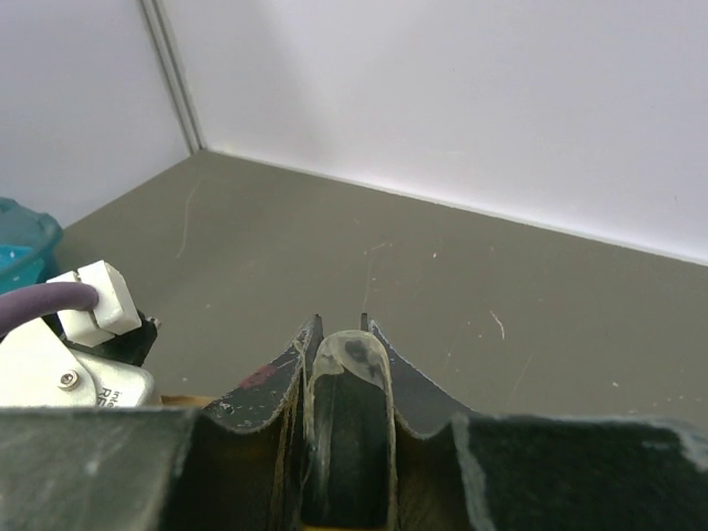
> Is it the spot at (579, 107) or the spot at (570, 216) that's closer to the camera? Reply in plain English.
Between the spot at (570, 216) and the spot at (579, 107), the nearer to the camera turns out to be the spot at (579, 107).
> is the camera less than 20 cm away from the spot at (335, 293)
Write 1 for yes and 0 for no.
0
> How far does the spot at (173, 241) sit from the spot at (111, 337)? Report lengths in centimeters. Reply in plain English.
The spot at (111, 337) and the spot at (173, 241) are 55.9 cm apart.
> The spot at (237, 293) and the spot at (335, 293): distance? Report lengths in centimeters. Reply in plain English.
The spot at (335, 293) lies at a distance from the spot at (237, 293) of about 12.5 cm.
